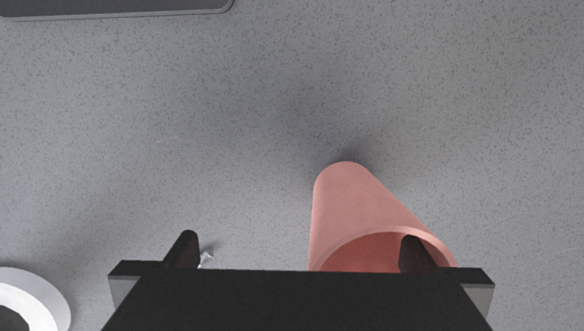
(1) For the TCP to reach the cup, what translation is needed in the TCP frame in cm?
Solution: 2.7 cm to the right, then 2.6 cm up, then 1.1 cm back
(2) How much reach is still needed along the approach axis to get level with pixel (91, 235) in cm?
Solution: 7.9 cm
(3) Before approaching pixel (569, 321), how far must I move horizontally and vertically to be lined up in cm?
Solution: 24.9 cm to the right, then 13.5 cm down
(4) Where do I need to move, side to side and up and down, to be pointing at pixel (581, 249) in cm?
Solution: 23.4 cm to the right, then 5.7 cm down
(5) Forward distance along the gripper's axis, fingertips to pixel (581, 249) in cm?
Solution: 9.0 cm
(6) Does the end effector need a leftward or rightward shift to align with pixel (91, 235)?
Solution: left
